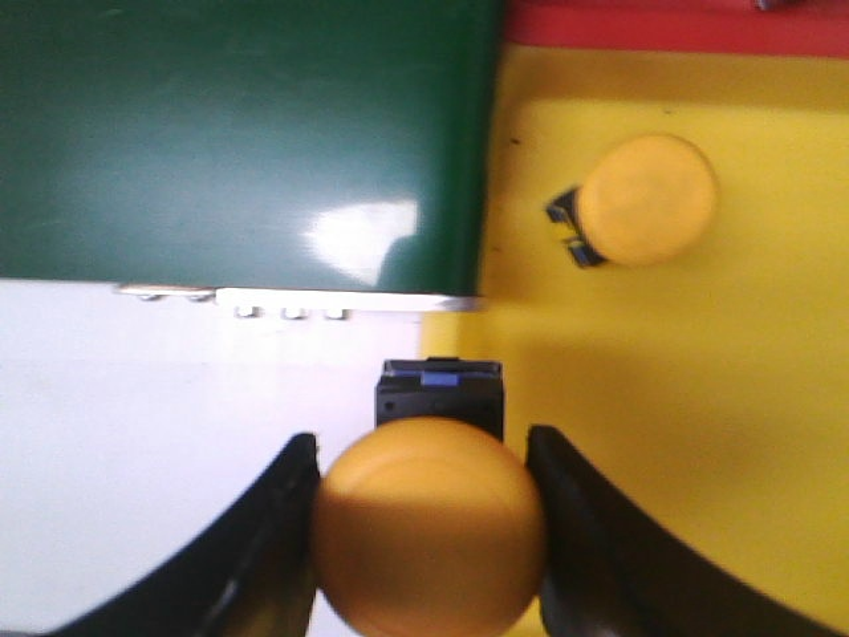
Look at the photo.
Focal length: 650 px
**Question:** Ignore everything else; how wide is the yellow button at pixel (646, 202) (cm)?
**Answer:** around 3.8 cm

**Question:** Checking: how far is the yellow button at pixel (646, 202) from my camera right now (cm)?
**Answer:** around 18.2 cm

